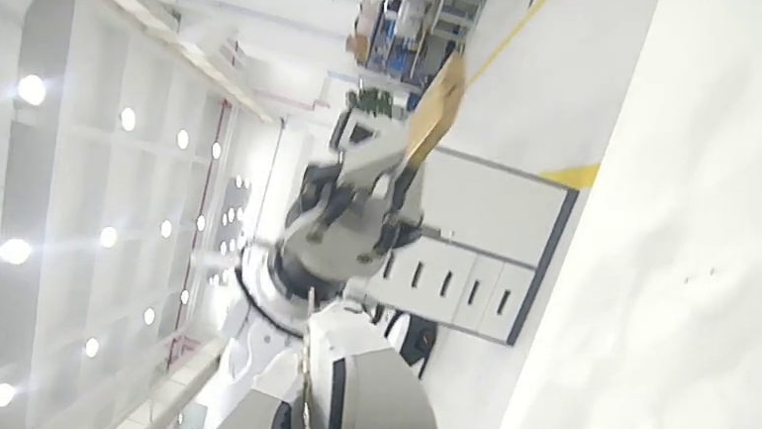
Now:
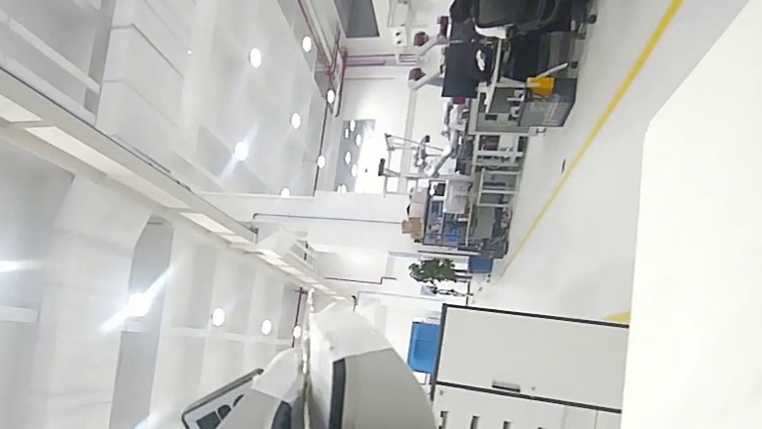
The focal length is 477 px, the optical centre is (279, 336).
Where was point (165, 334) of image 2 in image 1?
[64, 131]
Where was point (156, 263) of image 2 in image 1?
[54, 40]
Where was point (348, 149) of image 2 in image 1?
out of view
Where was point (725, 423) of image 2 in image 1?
[704, 248]
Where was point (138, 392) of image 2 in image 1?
[32, 196]
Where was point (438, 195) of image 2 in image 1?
[392, 11]
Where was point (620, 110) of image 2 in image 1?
out of view
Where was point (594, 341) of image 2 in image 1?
[522, 195]
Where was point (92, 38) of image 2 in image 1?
out of view
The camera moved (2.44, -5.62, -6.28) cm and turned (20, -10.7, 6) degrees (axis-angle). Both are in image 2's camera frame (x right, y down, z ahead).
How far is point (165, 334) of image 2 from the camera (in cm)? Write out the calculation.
Match in image 1: (64, 131)
Lens distortion: small
Without the rotation = (64, 131) rotated by (-20, 10.7, -6) degrees = (166, 331)
Shift in y = 331 - 334 = -3 px, too small to triangulate
Estimated depth ≈ 468.6 cm
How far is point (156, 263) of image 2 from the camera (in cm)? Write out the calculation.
Match in image 1: (54, 40)
Lens distortion: too large to triangulate
Estimated depth ≈ 458.7 cm
